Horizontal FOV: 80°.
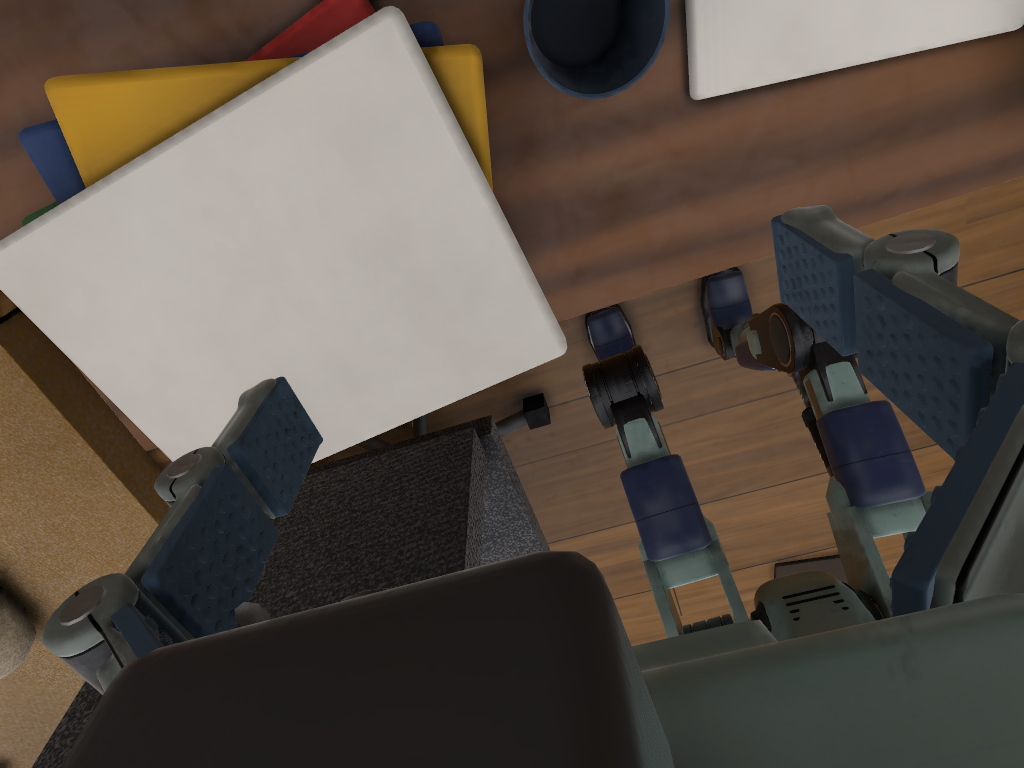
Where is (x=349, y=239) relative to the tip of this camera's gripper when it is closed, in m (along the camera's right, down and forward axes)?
(-0.091, -0.064, 0.154)

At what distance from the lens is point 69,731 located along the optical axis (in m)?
0.66

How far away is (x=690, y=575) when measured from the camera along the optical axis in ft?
2.50

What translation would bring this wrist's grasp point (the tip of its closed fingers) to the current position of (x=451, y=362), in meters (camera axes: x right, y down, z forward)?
(-0.040, 0.000, 0.194)

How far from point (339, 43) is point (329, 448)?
0.767 feet

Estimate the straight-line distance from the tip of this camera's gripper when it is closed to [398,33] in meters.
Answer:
0.19

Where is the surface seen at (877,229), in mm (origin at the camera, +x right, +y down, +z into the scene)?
(728, -308, 1216)

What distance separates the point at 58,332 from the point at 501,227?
0.26 m

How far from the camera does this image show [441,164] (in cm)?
30.7

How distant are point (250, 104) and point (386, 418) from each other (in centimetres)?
18.7

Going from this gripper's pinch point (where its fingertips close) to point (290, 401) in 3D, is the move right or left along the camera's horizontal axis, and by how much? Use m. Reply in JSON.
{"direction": "left", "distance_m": 0.067}

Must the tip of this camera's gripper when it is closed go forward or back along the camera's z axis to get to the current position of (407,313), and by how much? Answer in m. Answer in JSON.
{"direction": "forward", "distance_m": 0.177}

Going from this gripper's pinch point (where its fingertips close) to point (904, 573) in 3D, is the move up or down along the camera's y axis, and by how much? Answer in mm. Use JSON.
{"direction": "down", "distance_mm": 34}

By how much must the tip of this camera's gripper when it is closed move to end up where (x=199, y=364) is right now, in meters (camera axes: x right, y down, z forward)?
(-0.190, 0.001, 0.192)

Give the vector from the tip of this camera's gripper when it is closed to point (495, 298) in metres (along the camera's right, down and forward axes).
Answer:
(-0.013, -0.035, 0.173)

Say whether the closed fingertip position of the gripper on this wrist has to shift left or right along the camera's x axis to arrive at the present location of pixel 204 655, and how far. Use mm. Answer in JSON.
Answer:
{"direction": "left", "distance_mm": 22}

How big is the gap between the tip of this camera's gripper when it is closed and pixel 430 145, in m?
0.17

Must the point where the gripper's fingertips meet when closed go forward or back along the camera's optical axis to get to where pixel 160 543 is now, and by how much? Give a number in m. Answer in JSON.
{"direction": "back", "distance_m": 0.048}

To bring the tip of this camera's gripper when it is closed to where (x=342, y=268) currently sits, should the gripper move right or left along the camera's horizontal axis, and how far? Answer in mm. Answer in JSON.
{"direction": "left", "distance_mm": 97}

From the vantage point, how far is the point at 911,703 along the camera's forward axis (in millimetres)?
40
